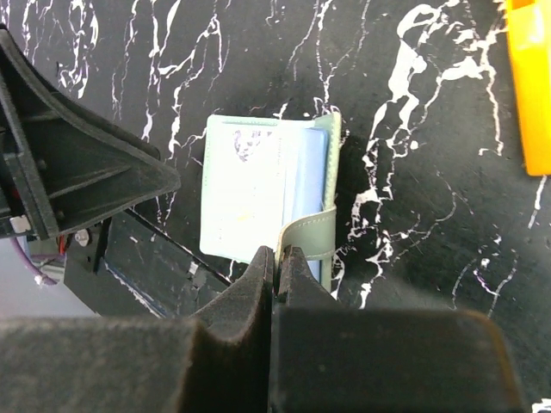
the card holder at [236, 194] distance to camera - 0.263 metres
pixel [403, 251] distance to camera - 0.212 metres
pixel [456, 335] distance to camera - 0.031 metres
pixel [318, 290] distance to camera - 0.095 metres
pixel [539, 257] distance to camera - 0.175 metres
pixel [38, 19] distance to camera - 0.409 metres
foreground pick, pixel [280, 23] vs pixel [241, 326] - pixel [241, 326]
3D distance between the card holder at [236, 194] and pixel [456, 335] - 0.236 metres
